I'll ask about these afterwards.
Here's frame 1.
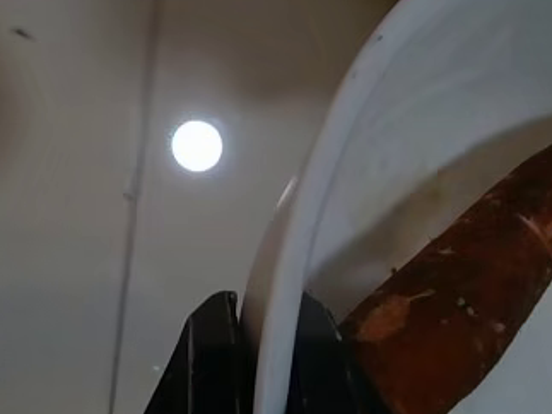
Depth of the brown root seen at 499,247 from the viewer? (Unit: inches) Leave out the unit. 4.9
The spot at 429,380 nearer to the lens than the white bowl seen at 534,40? Yes.
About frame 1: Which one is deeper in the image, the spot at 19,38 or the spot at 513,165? spot at 19,38
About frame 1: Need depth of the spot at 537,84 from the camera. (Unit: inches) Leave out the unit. 5.8
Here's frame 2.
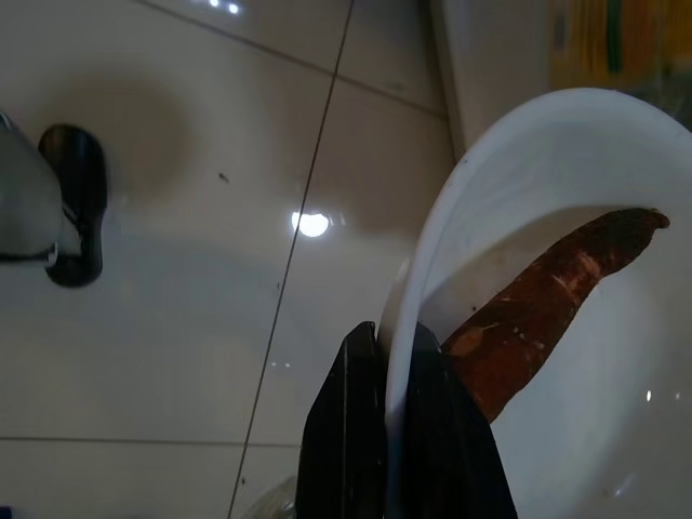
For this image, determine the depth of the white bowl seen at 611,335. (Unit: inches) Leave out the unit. 6.2
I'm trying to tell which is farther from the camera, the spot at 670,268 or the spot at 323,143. spot at 323,143
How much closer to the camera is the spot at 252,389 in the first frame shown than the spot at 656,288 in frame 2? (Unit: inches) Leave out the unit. 3.1
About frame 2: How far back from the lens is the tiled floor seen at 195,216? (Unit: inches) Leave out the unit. 22.9
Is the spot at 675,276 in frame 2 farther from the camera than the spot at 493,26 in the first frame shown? Yes.
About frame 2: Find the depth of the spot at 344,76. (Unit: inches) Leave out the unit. 24.2
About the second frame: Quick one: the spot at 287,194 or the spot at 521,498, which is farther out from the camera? spot at 287,194
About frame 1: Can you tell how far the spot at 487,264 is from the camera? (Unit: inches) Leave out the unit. 4.7
